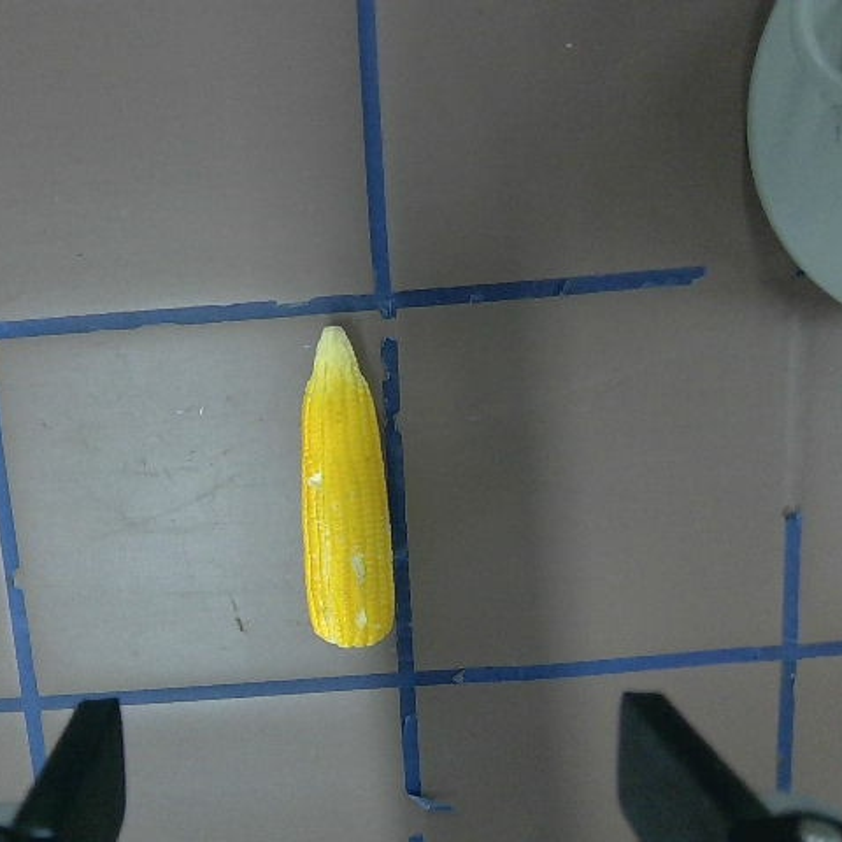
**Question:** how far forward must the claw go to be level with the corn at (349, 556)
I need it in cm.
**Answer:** 28.5

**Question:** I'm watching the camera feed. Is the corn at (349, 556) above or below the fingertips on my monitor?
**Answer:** Above

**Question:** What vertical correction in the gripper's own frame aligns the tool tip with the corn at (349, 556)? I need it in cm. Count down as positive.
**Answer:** 4.8

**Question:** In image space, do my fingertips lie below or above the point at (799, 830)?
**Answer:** Above

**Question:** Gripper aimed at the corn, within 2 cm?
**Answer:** No

